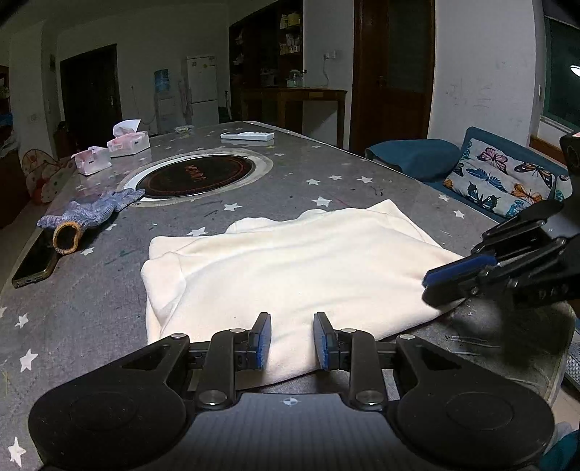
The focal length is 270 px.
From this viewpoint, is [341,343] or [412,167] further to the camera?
[412,167]

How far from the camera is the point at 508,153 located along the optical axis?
1.104m

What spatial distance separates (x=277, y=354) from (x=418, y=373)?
9.8 cm

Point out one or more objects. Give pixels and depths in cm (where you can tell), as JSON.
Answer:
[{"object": "grey knit glove", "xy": [91, 214]}, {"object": "cream-white garment", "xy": [290, 268], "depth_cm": 19.9}, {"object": "grey star-patterned table", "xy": [326, 181], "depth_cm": 41.9}, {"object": "remote", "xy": [247, 136], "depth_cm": 67.6}, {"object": "blue sofa", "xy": [479, 134], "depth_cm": 126.7}, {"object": "round black hob", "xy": [198, 174], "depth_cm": 47.7}]

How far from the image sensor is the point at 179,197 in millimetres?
383

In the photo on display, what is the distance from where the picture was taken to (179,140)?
29.48 inches

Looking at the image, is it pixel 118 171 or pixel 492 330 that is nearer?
pixel 492 330

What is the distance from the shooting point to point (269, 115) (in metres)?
3.494

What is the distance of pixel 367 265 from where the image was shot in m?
0.207

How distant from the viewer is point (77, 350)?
0.154 m

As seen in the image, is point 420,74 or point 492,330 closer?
point 492,330

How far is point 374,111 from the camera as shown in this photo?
88.60 inches

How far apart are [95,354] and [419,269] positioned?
26.8cm

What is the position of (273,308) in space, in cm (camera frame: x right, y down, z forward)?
(-1.2, 3.5, 17.2)

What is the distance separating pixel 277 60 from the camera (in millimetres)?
3191

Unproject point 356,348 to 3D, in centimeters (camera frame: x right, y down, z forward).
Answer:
(2.3, 3.4, 9.1)

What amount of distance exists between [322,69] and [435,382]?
10.031 feet

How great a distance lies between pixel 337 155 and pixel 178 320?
19.90 inches
